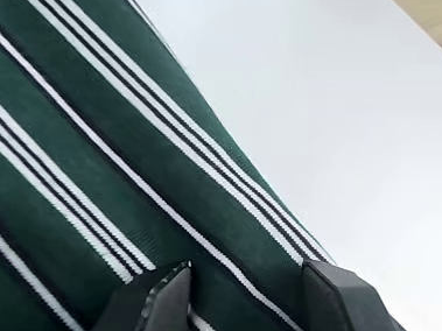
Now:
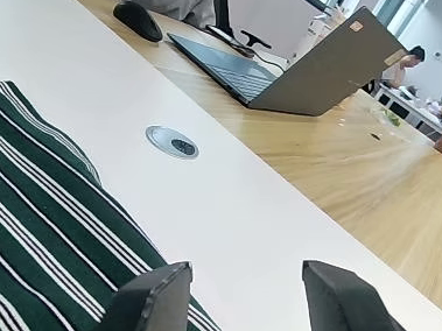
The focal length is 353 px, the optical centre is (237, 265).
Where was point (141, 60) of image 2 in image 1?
out of view
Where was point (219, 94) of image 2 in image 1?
out of view
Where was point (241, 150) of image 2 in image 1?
out of view
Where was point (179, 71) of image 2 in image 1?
out of view
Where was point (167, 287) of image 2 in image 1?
on the gripper
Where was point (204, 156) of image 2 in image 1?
out of view
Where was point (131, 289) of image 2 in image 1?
on the gripper
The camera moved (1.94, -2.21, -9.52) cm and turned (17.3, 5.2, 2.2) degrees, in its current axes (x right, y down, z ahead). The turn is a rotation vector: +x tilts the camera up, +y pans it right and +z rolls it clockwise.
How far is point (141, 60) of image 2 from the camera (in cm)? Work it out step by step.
In image 1: out of view, so can't triangulate
Depth by eye ≈ 50.4 cm
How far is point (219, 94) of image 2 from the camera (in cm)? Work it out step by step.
In image 1: out of view, so can't triangulate
Depth by eye ≈ 58.9 cm
